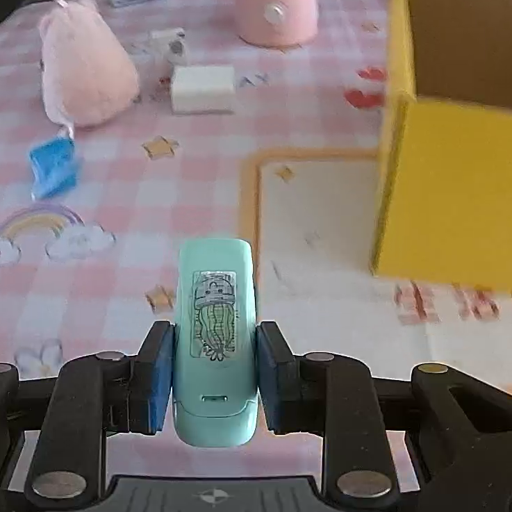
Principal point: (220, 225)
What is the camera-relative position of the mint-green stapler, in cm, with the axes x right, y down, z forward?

[0.2, 2.4, 12.3]

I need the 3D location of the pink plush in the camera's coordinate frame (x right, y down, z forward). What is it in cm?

[-9.5, -10.5, 38.3]

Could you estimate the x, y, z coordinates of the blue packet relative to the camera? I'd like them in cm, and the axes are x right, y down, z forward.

[-11.2, -3.4, 36.3]

